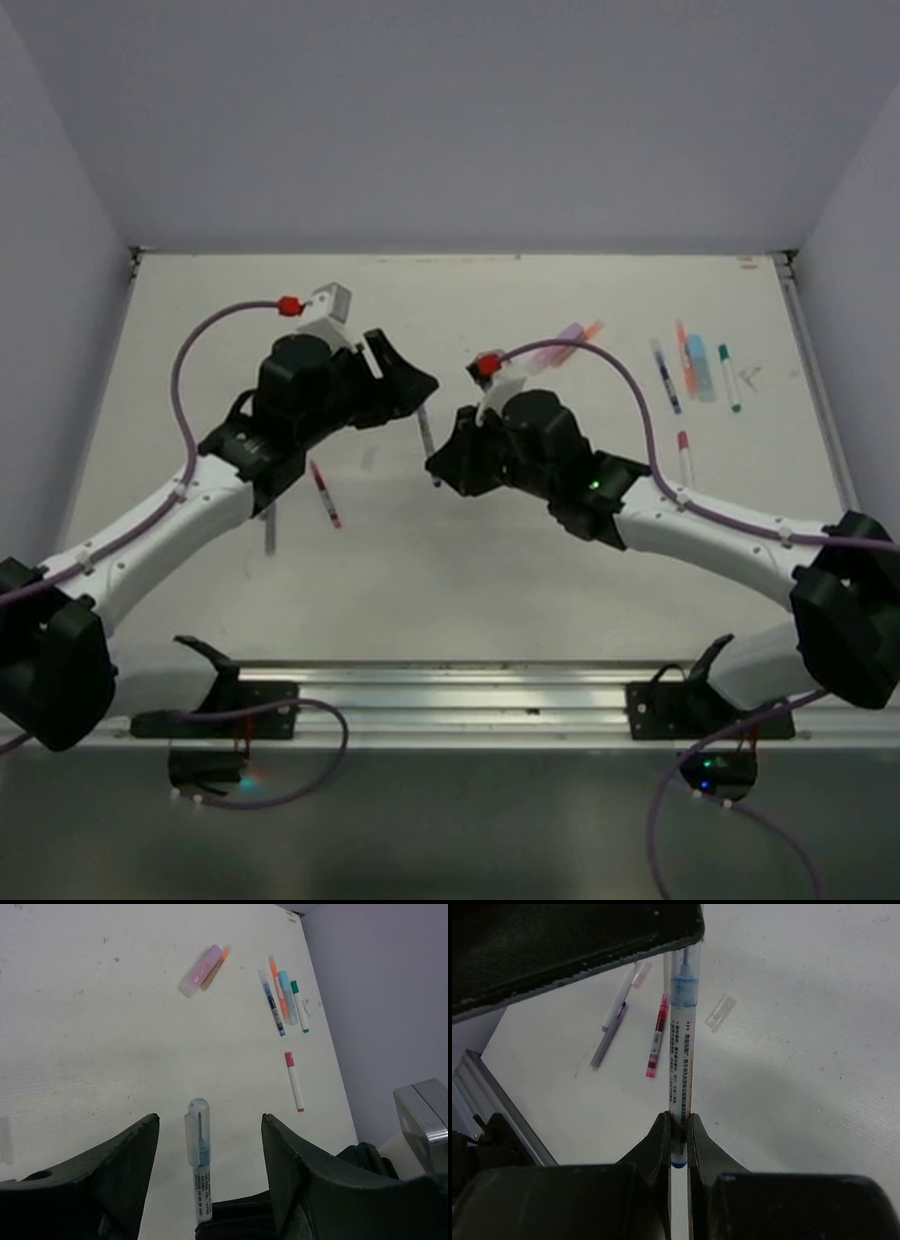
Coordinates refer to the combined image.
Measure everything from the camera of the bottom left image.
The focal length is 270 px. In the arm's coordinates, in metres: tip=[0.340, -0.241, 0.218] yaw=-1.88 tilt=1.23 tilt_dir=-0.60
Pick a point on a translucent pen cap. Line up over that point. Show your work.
Translucent pen cap: pixel (197, 1127)
Spot straight below the gripper: (207, 1119)
Error right in the image ~ -0.004 m
Error up in the image ~ -0.004 m
Image right, in the arm's axes = (cos(yaw), sin(yaw)) = (cos(-1.88), sin(-1.88)) = (-0.304, -0.953)
Image up, in the arm's axes = (-sin(yaw), cos(yaw)) = (0.953, -0.304)
Move = error right * image right + error up * image up = -0.004 * (-0.304, -0.953) + (-0.004) * (0.953, -0.304) = (-0.003, 0.005) m
New position = tip + move = (0.340, -0.241) + (-0.003, 0.005) = (0.337, -0.236) m
Distance to move = sqrt((-0.003)**2 + 0.005**2) = 0.006 m
Lined up before the move (within 0.02 m)? 0.006 < 0.02, so yes
